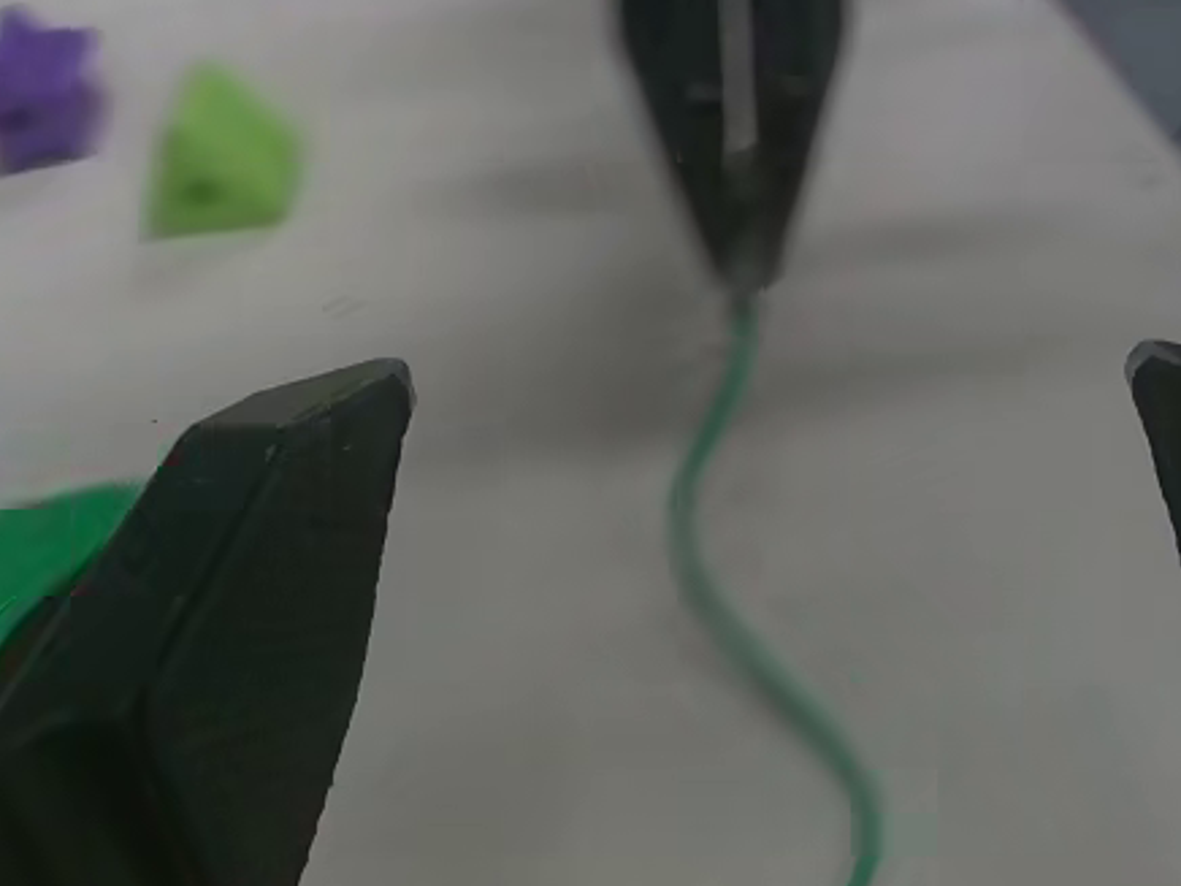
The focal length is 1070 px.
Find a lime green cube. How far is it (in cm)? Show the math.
Location: (226, 155)
Endpoints: (223, 66), (223, 234)
Span in the image = 234 - 66 = 168 px
Physical span: about 4.0 cm
Depth = focal length * physical span / span in the image = 1070 * 4.0 / 168 = 25.5 cm
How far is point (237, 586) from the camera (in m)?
0.064
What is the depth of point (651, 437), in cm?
18.7
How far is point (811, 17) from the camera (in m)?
0.151
